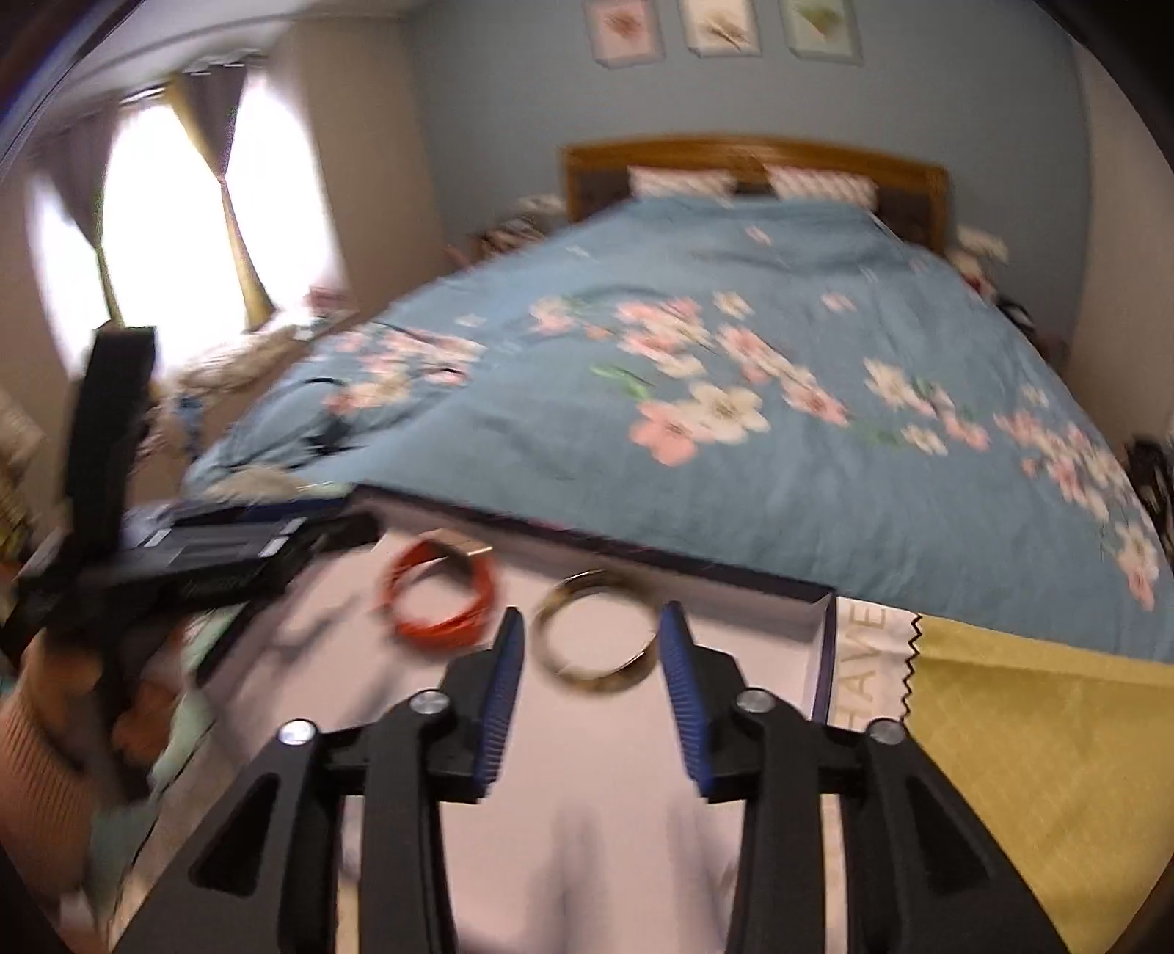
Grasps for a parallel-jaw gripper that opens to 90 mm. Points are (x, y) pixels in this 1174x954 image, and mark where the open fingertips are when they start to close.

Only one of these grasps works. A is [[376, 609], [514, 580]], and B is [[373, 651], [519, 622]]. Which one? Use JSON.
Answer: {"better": "A", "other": "slips"}

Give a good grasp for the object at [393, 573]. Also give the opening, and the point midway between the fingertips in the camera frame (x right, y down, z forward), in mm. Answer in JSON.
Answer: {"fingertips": [[376, 597], [517, 579]], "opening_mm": 85, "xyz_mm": [-80, 44, 234]}

